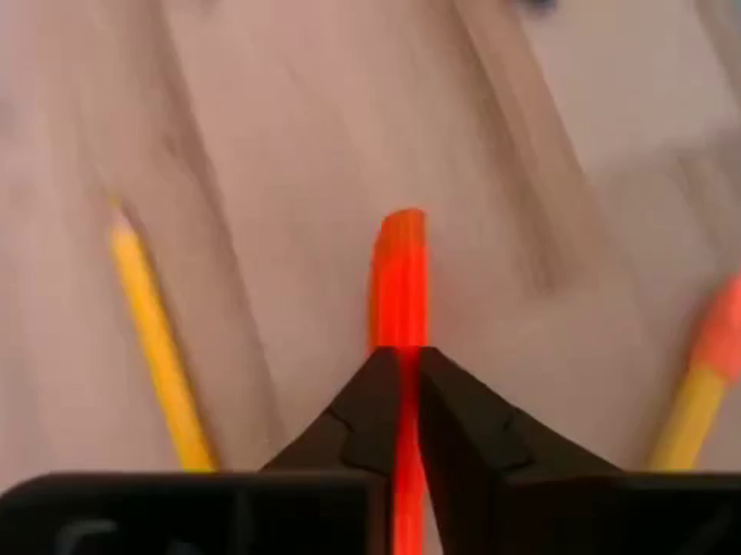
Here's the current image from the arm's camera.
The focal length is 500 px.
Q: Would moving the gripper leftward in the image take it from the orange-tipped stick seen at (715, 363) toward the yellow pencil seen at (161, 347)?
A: yes
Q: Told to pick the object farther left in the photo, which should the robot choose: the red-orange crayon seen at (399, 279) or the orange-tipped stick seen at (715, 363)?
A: the red-orange crayon
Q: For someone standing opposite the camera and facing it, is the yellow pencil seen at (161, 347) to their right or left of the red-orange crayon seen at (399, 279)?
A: right
